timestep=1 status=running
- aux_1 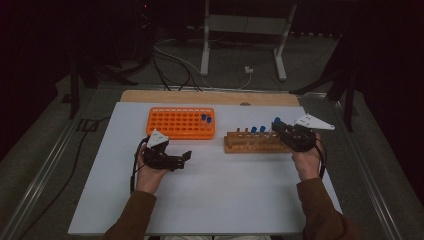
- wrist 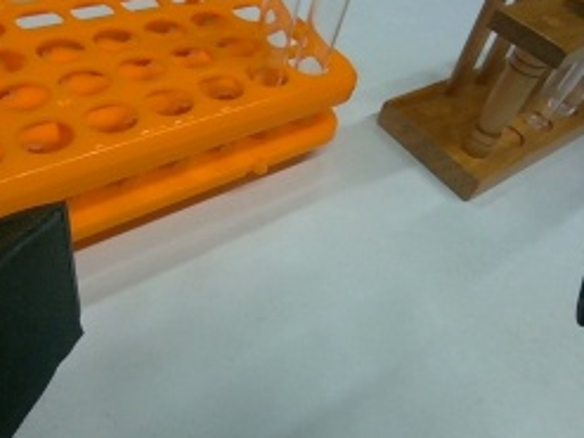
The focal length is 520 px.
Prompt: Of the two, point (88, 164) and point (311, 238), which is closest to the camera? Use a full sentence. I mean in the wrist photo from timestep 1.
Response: Of point (88, 164) and point (311, 238), the camera is closer to point (88, 164).

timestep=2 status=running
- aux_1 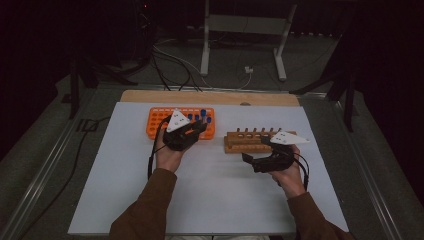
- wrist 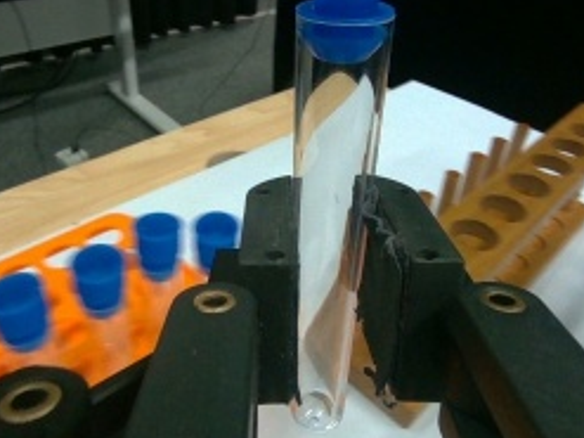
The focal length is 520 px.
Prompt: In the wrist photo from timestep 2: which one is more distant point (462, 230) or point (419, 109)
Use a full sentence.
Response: Comparing how far point (462, 230) and point (419, 109) are from the camera, the farther is point (419, 109).

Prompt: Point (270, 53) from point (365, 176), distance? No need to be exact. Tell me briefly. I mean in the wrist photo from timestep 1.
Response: Point (270, 53) and point (365, 176) are 3 inches apart.

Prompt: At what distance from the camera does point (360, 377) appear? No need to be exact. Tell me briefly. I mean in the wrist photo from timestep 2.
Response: The camera depth at point (360, 377) is 10 inches.

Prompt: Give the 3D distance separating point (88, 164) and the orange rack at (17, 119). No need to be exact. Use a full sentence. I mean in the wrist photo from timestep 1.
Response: The real-world distance between point (88, 164) and the orange rack at (17, 119) is approximately 1 inch.

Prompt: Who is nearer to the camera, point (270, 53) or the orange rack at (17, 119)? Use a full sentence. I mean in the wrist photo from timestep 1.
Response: Between point (270, 53) and the orange rack at (17, 119), the lens is nearest to the orange rack at (17, 119).

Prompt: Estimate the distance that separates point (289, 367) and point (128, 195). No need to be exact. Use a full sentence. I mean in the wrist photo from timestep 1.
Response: The vector from point (289, 367) to point (128, 195) has a length of 3 inches.

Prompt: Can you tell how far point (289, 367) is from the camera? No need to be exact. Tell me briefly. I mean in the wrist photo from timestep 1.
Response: Point (289, 367) lies at roughly 7 inches from the camera.

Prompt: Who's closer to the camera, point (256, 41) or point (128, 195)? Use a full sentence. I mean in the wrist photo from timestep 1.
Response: Weighing point (256, 41) against point (128, 195) for camera distance, the nearer is point (128, 195).

